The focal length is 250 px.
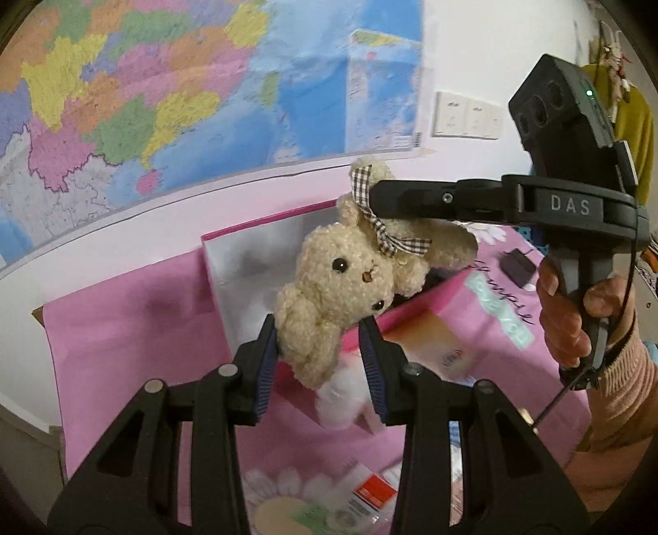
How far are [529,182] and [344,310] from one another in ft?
0.319

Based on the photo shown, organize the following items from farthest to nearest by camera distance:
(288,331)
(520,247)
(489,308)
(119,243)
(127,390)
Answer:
1. (520,247)
2. (489,308)
3. (119,243)
4. (127,390)
5. (288,331)

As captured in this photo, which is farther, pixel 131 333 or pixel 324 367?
pixel 131 333

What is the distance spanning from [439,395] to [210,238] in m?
0.282

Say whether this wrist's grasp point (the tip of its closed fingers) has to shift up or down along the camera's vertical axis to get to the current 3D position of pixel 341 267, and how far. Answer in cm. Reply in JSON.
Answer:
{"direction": "up", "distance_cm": 3.1}

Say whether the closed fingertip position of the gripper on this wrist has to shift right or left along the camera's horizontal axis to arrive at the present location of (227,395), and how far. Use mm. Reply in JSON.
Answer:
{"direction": "left", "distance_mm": 28}

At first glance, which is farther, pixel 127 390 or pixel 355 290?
pixel 127 390

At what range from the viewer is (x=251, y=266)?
1.128 ft

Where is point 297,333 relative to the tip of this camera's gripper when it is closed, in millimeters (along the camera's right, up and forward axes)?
(-9, 2, -22)

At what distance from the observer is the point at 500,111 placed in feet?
1.298

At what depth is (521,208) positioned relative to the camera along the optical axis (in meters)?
0.071

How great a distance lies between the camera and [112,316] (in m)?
0.284

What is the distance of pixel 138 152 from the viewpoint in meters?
0.222

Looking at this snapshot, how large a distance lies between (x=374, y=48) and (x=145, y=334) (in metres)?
0.513

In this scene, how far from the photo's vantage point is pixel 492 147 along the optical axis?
46.4 cm

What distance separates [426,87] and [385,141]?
124 mm

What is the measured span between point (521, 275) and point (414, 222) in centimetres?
39.1

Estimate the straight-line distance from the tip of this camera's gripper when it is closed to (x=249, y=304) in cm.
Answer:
21.8

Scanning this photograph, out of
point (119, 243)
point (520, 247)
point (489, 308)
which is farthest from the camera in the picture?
point (520, 247)

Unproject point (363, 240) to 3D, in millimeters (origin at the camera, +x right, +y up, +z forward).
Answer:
(22, 9, 124)

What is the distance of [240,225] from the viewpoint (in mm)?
290

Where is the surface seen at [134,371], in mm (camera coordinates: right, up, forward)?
(-247, -149, 245)

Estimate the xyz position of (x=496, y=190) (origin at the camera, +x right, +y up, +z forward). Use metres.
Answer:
(0.069, 0.027, 0.079)

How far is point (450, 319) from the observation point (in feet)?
1.035

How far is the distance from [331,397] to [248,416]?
0.110m

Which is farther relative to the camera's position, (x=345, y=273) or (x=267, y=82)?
(x=267, y=82)

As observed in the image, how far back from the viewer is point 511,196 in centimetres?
7.2
